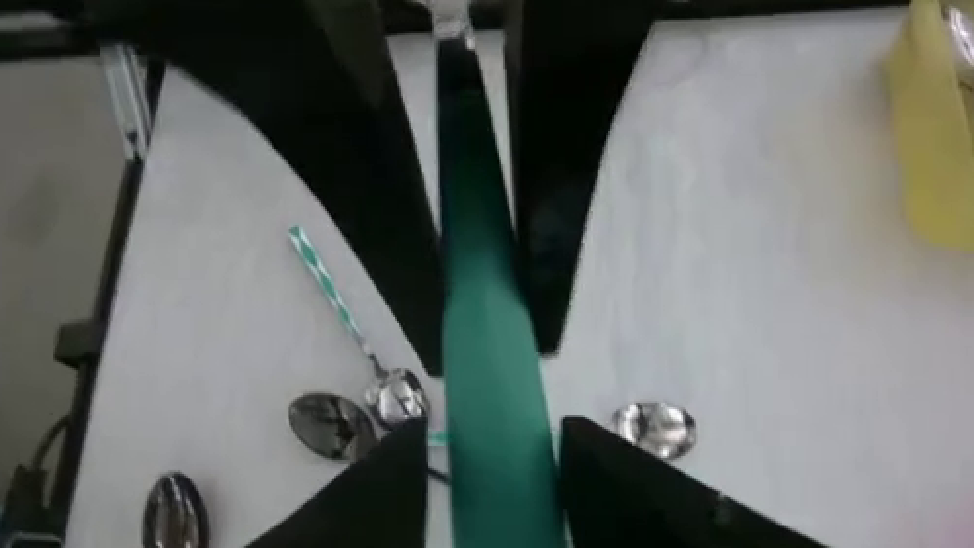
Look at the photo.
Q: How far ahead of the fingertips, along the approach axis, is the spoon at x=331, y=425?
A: 253mm forward.
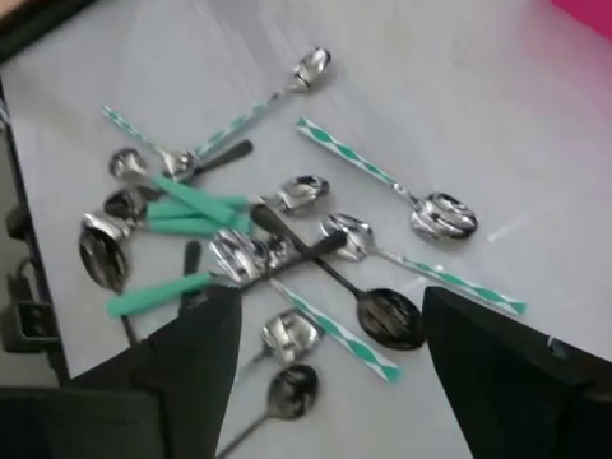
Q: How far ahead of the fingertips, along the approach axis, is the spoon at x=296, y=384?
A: 174mm forward.
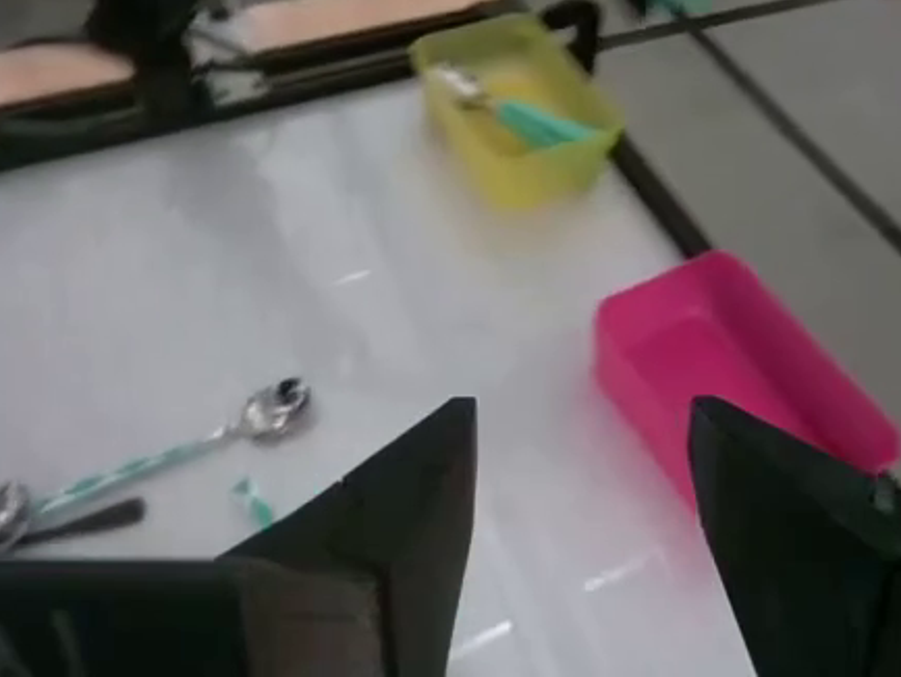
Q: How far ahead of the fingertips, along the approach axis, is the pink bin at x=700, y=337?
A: 392mm forward.
